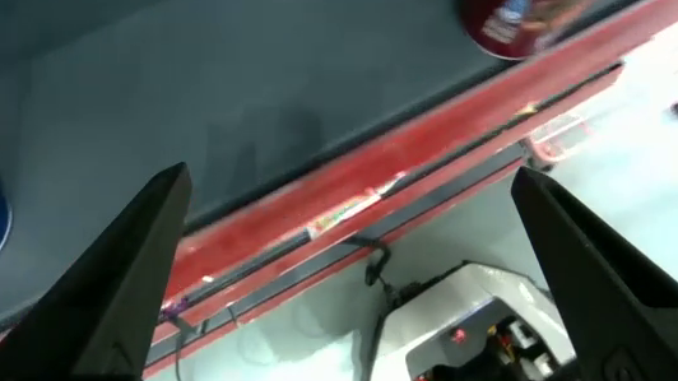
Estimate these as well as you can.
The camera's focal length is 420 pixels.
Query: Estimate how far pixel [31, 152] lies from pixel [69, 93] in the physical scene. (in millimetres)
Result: 41 mm
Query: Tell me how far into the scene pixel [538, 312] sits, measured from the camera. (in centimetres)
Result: Approximately 95.7 cm.
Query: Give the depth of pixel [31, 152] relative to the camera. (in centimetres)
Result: Roughly 23.5 cm.
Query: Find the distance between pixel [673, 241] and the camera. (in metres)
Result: It's about 1.301 m away.
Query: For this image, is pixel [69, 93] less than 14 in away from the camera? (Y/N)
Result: Y.
